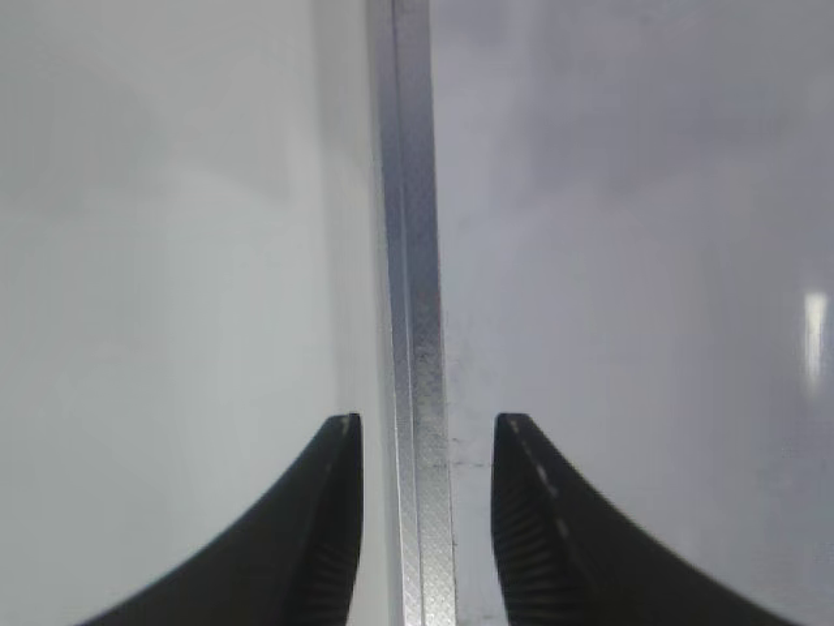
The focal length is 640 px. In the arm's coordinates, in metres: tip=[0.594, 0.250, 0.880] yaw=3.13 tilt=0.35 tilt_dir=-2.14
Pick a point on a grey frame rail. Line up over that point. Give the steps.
Grey frame rail: pixel (415, 326)
Spot straight below the gripper: (377, 388)
Offset right in the picture ≈ 0.011 m
Offset up in the picture ≈ 0.018 m
Picture right, in the arm's axes = (cos(yaw), sin(yaw)) = (cos(3.13), sin(3.13)) = (-1.000, 0.012)
Picture up, in the arm's axes = (-sin(yaw), cos(yaw)) = (-0.012, -1.000)
Move = offset right × picture right + offset up × picture up = 0.011 × (-1.000, 0.012) + 0.018 × (-0.012, -1.000) = (-0.011, -0.018) m
Goal = tip + move = (0.594, 0.250) + (-0.011, -0.018) = (0.583, 0.232) m
Length of the move = √((-0.011)² + (-0.018)²) = 0.021 m
Lined up before the move (within 0.02 m)? 0.021 ≥ 0.02, so no
